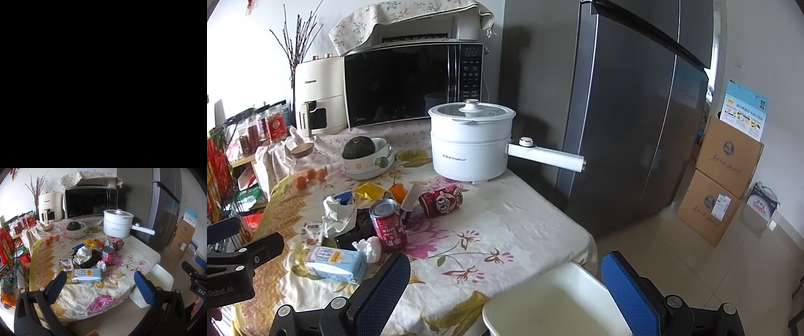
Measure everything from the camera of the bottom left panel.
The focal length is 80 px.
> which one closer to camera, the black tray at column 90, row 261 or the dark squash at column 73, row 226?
The black tray
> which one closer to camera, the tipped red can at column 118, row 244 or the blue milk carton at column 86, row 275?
The blue milk carton
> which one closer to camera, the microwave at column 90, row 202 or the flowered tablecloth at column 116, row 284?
The flowered tablecloth
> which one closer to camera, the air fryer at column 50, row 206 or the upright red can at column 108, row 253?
The upright red can
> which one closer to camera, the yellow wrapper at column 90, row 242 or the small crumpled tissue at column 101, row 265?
The small crumpled tissue
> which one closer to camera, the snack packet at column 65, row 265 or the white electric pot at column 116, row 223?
The snack packet
